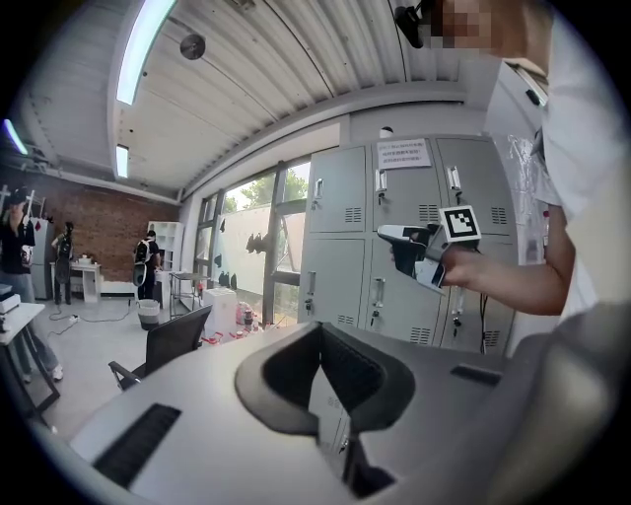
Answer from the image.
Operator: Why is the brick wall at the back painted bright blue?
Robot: The brick wall isn't bright blue; it is reddish-brown.
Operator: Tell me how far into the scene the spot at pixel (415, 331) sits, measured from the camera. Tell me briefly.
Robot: It's 44 centimetres away.
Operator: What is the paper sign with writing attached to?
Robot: A grey locker door
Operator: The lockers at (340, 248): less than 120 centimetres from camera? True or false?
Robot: True.
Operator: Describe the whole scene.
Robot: This is a wide-angle indoor view of a workspace with grey metal lockers, large windows and a brick wall at the far end. A person at the right holds a hand-held device with a black-and-white square marker on it, while a few other people stand in the background at the left. Dark gripper jaws are visible in the foreground.
